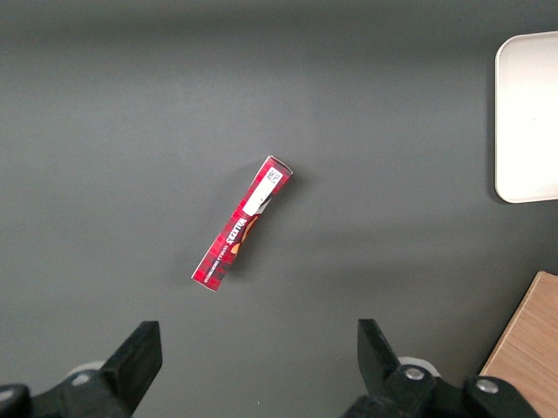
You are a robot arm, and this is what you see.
**Question:** How far back from the lens is the spot at [216, 303]? I need it in inches. Digits only.
**Answer:** 23.3

**Question:** What is the Euclidean distance between the spot at [359, 88] and the spot at [339, 261]? I need it in inches. Digits only.
**Answer:** 11.2

**Question:** How far from the camera would you say the spot at [531, 332] is? I need it in inches. Digits only.
**Answer:** 21.7

**Question:** Tell me the distance from the viewpoint to the spot at [190, 388]. I need it in inches. Digits only.
**Answer:** 24.5

**Question:** For the log: distance between the spot at [190, 388] and the spot at [409, 64]? I need it in inches. Digits only.
**Answer:** 26.6

**Question:** Please verify whether the lens is less than 10 inches from the spot at [48, 121]. Answer yes or no.
**Answer:** No

**Question:** Let me know the depth of the spot at [339, 261]. I need it in inches. Digits only.
**Answer:** 22.8

